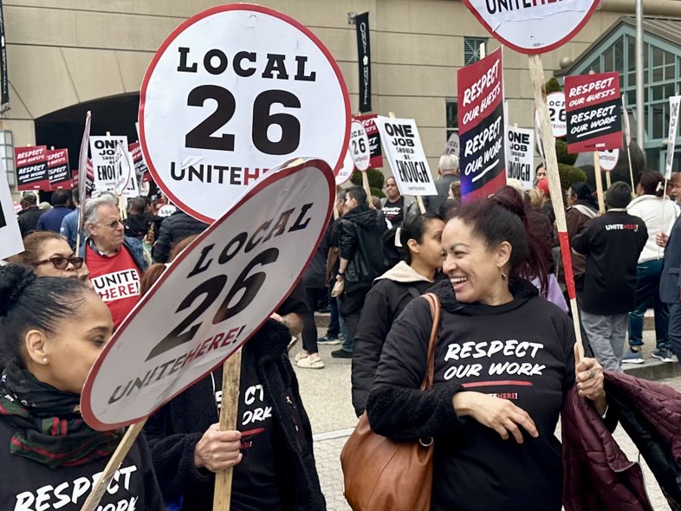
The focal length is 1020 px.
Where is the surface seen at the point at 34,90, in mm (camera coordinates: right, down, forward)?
(-6889, -3720, 22649)

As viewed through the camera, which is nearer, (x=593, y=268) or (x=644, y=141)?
(x=593, y=268)

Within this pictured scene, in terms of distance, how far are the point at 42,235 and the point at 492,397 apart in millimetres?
2529

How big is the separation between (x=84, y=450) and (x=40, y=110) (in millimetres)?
21730

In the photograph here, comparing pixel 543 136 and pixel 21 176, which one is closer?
pixel 543 136

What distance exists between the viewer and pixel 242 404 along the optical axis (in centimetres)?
325

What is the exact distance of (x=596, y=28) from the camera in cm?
2960

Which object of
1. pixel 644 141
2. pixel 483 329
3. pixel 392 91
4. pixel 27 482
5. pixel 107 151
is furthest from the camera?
pixel 392 91

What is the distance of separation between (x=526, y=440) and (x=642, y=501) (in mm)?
391

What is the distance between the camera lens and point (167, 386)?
2.18m

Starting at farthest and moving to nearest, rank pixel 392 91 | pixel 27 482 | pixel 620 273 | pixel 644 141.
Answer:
pixel 392 91, pixel 644 141, pixel 620 273, pixel 27 482

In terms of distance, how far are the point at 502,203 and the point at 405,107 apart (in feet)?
78.9

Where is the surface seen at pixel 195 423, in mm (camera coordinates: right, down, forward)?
(-455, 529, 3183)

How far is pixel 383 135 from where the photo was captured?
36.5 ft

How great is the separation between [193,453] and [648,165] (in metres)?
23.4

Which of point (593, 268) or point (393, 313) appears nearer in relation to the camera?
point (393, 313)

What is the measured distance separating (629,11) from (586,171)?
14061 millimetres

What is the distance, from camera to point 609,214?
32.0 feet

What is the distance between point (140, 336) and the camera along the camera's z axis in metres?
1.95

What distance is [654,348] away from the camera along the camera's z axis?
1206 centimetres

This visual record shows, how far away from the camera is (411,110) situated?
2733 centimetres

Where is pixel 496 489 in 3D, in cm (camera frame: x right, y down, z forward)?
(47, 70, 310)

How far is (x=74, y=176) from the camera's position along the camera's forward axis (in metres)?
22.8
